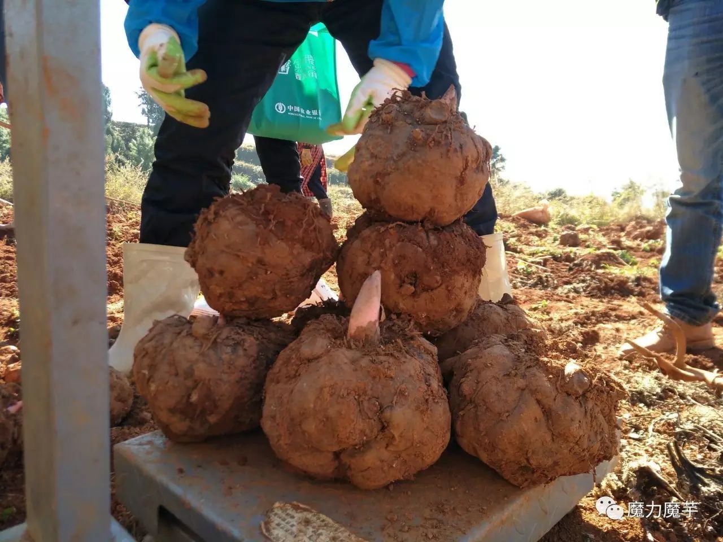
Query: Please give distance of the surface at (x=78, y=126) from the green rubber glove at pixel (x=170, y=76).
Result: 0.44 metres
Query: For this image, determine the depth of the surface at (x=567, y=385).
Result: 1.00 metres
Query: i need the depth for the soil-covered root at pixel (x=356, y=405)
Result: 0.95 metres
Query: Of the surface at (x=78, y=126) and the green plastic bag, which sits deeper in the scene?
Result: the green plastic bag
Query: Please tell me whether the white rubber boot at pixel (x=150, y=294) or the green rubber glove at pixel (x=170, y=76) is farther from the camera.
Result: the white rubber boot
